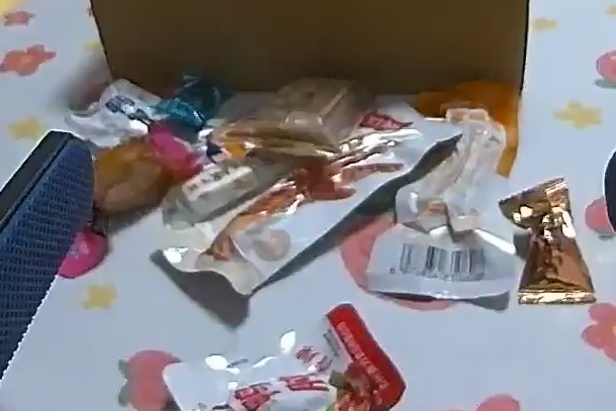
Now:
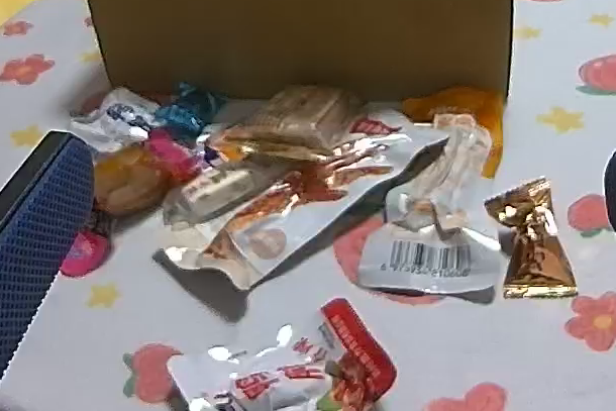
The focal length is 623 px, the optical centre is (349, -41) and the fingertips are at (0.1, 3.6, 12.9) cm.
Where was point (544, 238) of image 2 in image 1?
[561, 240]
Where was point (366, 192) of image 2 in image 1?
[374, 190]
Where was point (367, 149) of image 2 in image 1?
[376, 146]
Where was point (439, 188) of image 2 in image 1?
[452, 187]
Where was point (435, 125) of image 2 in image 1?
[448, 120]
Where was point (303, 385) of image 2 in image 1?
[306, 397]
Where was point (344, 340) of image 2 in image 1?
[350, 349]
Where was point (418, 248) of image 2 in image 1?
[429, 251]
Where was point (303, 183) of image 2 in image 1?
[309, 181]
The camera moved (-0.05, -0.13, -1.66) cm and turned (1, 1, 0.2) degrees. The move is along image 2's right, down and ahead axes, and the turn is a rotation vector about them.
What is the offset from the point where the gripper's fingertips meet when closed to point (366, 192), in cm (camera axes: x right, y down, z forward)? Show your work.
Match in image 1: (374, 190)
Lens distortion: small
With the camera's turn undone = (374, 190) rotated by (-1, -1, -0.2) degrees = (364, 202)
Disparity in y = 202 - 192 = 10 px
Pixels from centre = 202 - (-41) = 243 px
Depth = (focal length * move down - pixels from centre * move ahead) / disparity = (623 * (-0.13) - 243 * (-1.66)) / 10 = (-80.99 - (-403.38)) / 10 = 322.39 / 10 = 32.2 cm
Right of the camera ~ 0.9 cm
Down from the camera ~ 12.7 cm
Offset = (right, down, depth) - fingertips = (0.9, 12.7, 32.2) - (0.1, 3.6, 12.9) = (0.8, 9.1, 19.3) cm
Between the fingers? no
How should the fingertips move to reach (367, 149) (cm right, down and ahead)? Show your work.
Match in image 1: (376, 146)
Lens distortion: small
With the camera's turn undone = (376, 146) rotated by (-1, -1, -0.2) degrees = (366, 158)
Disparity in y = 158 - 149 = 9 px, too small to triangulate
Depth by eye ~ 35.2 cm
Right of the camera ~ 1.0 cm
Down from the camera ~ 11.2 cm
Offset = (right, down, depth) - fingertips = (1.0, 11.2, 35.2) - (0.1, 3.6, 12.9) = (0.9, 7.6, 22.3) cm
Between the fingers? no
